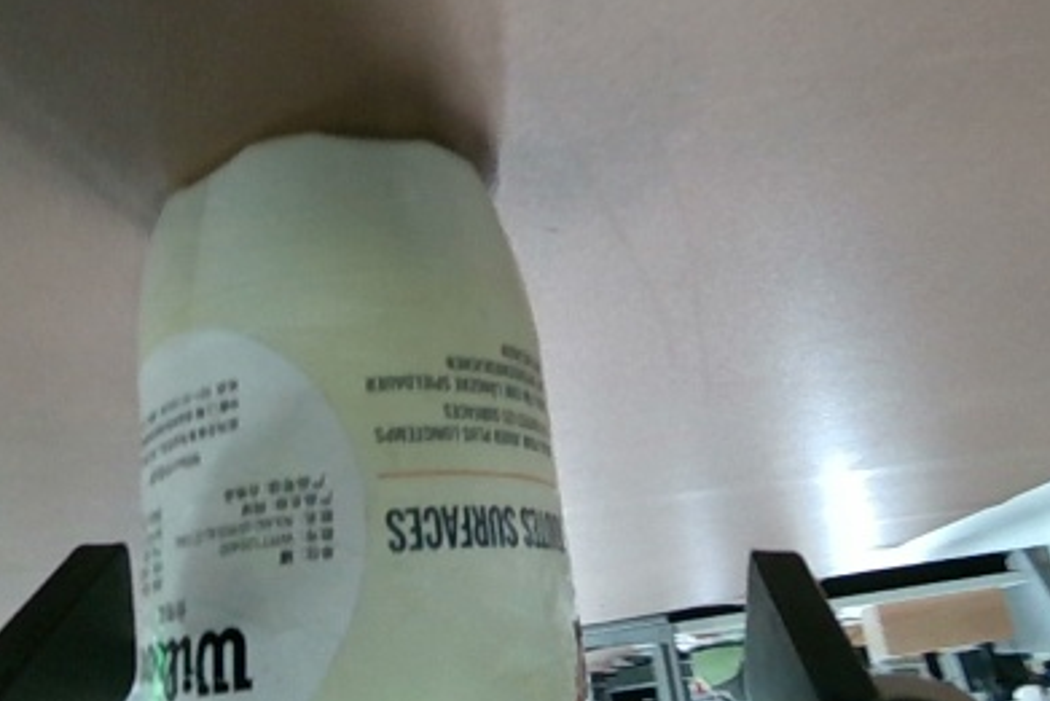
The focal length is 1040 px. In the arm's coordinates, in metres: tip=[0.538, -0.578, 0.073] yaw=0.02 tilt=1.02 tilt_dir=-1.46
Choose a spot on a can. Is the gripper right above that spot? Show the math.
Can: pixel (355, 503)
Spot straight below the gripper: (385, 158)
Offset right in the image ≈ -0.009 m
Offset up in the image ≈ 0.019 m (as if seen from straight overhead; perspective puts the point's pixel below the landing spot)
Image right, in the arm's axes = (cos(yaw), sin(yaw)) = (cos(0.02), sin(0.02)) = (1.000, 0.020)
Image up, in the arm's axes = (-sin(yaw), cos(yaw)) = (-0.020, 1.000)
Move = offset right · image right + offset up · image up = -0.009 · (1.000, 0.020) + 0.019 · (-0.020, 1.000) = (-0.009, 0.019) m
Goal = tip + move = (0.538, -0.578) + (-0.009, 0.019) = (0.529, -0.559) m
Length of the move = √((-0.009)² + 0.019²) = 0.021 m
Lined up (within 0.02 m)? 0.021 ≥ 0.02, so no
